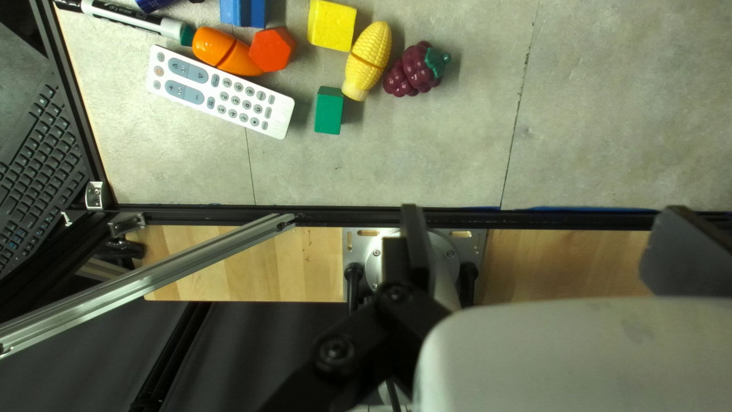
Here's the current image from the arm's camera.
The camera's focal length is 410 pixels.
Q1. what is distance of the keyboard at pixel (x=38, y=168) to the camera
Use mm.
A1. 528

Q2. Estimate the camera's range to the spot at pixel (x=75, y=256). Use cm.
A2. 41.8

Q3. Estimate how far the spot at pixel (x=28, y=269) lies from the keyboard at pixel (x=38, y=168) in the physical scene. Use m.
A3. 0.213

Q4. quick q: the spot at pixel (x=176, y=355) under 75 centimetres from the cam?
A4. no

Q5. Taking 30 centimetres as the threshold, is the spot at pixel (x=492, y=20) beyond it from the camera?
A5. yes

